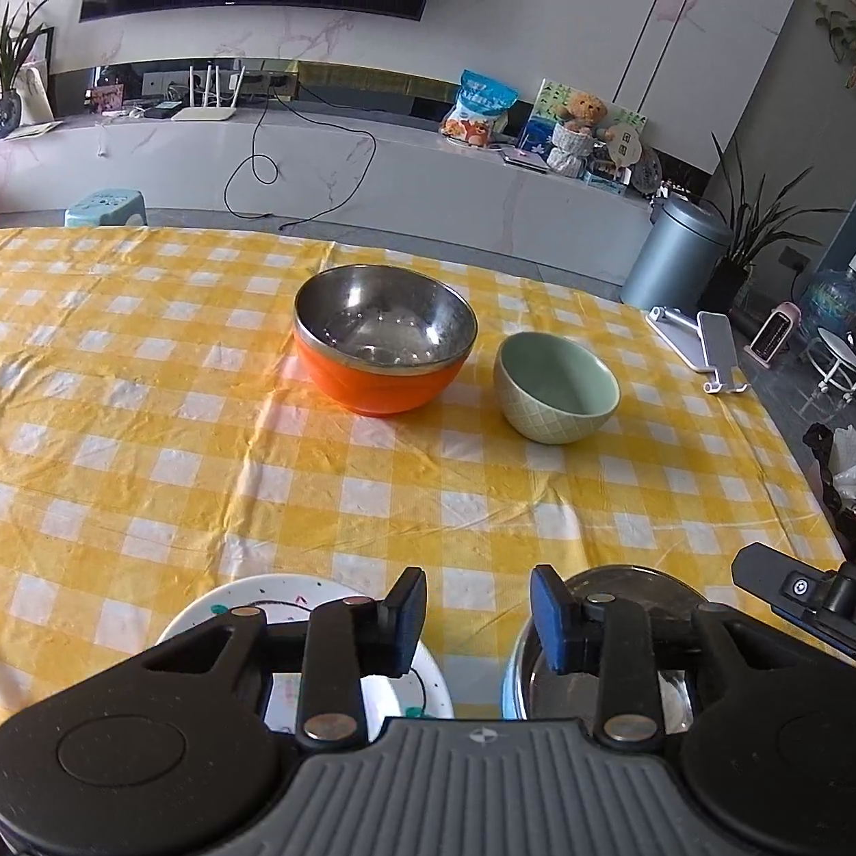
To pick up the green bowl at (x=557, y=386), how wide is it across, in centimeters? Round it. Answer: 9
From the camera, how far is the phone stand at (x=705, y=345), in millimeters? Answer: 508
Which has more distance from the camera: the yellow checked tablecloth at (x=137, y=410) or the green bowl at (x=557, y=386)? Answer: green bowl
